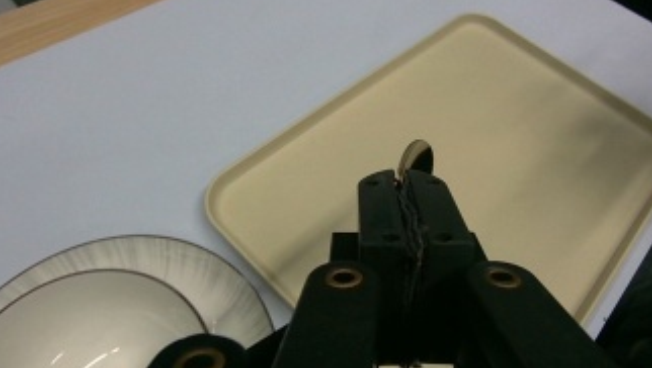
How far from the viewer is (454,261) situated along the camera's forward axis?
80 mm

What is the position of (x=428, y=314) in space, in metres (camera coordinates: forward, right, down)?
(0.081, 0.019, 0.025)

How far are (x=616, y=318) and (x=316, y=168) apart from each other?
11.83 inches

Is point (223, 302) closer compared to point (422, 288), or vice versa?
point (422, 288)

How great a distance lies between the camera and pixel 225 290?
0.925 ft

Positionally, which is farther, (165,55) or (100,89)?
(165,55)

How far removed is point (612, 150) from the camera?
399mm

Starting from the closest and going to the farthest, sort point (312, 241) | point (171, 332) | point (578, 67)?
point (171, 332) < point (312, 241) < point (578, 67)

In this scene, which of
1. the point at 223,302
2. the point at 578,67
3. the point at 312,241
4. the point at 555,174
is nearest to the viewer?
the point at 223,302

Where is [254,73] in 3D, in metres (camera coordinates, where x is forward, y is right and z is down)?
(0.422, -0.067, -0.104)

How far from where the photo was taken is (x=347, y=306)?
0.066m

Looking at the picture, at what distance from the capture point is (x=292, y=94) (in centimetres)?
41.1

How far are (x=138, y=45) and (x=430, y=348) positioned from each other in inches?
17.02

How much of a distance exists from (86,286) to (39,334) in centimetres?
3.0

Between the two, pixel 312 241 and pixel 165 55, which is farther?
pixel 165 55

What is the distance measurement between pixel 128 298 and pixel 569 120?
40.8 cm

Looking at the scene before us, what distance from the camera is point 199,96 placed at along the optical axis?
40.1 centimetres

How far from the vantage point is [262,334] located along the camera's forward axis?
0.266 meters

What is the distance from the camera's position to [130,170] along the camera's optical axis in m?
0.352

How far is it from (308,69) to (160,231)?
0.680 ft

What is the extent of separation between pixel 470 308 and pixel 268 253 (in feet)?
0.846

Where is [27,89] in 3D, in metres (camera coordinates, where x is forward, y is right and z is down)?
(0.390, -0.252, -0.079)

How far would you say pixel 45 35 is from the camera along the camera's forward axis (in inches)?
17.89
